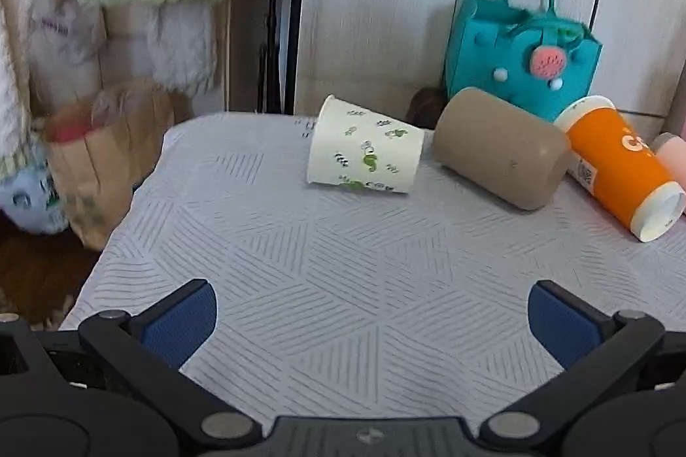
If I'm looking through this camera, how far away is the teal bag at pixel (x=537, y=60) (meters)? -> 0.846 meters.
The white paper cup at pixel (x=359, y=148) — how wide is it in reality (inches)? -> 3.1 inches.
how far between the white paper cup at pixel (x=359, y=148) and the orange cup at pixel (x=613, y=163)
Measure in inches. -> 8.7 inches.
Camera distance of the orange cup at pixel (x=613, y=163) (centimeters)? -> 38.3 centimeters.
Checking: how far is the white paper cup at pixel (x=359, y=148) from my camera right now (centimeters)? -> 35.0 centimeters.
